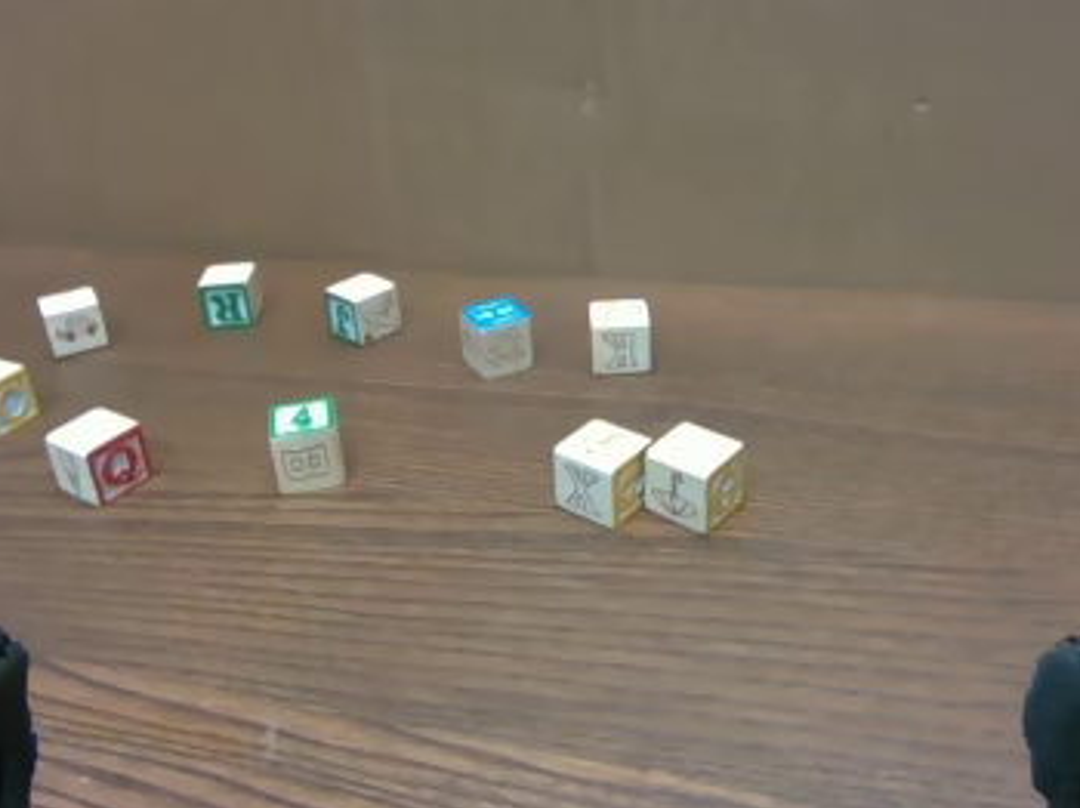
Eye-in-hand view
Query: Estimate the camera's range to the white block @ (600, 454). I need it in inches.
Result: 16.0 in or so.
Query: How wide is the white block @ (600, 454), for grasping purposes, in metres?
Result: About 0.040 m, judging by the image.
